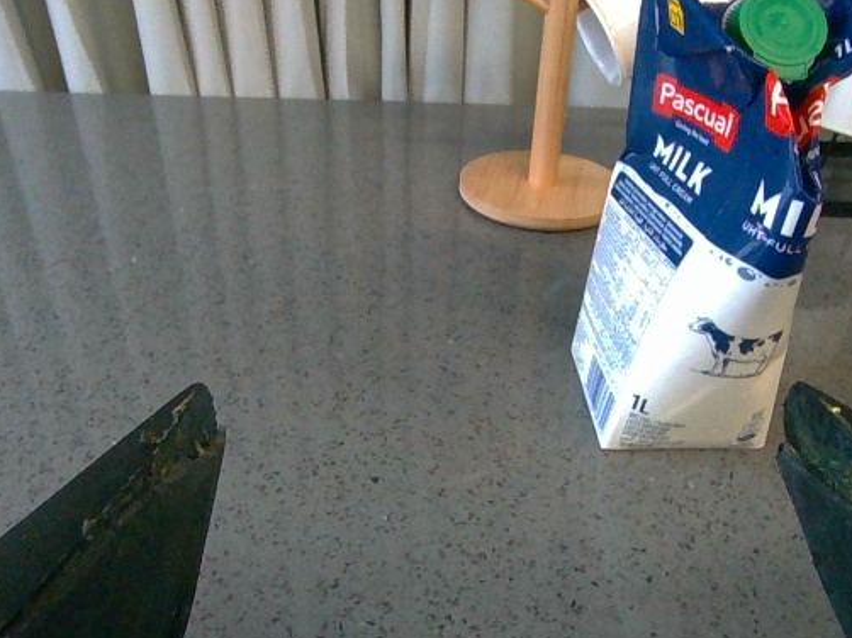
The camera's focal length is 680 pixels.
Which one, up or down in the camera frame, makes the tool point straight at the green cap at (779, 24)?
up
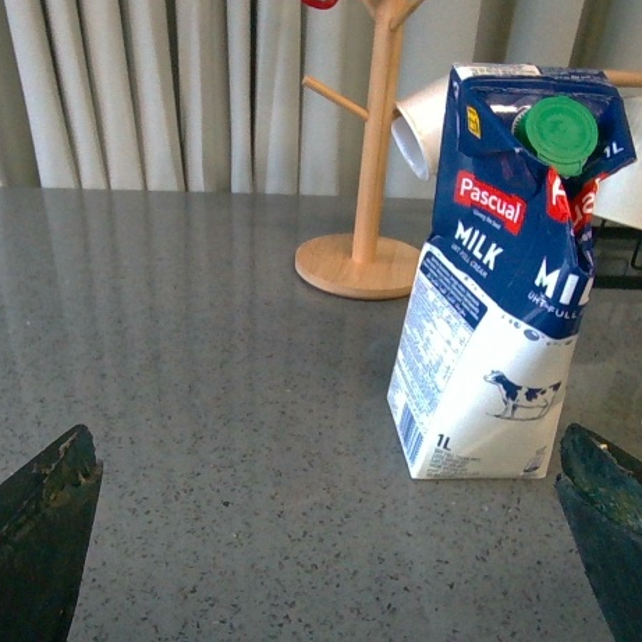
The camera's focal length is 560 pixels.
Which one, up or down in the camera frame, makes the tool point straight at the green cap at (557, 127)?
up
